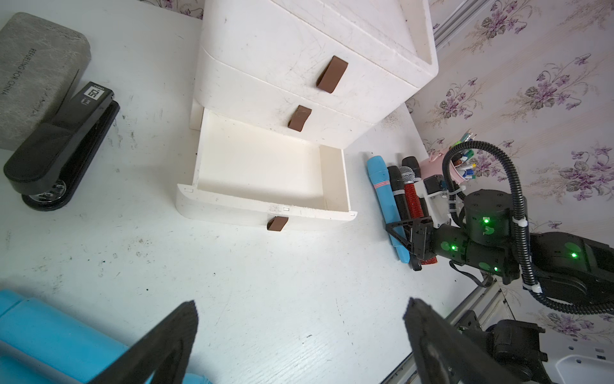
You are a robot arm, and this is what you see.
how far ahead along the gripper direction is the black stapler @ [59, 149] About 14.9 centimeters.
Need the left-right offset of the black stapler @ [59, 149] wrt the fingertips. Left: 24.6 centimeters.
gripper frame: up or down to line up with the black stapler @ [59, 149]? Up.
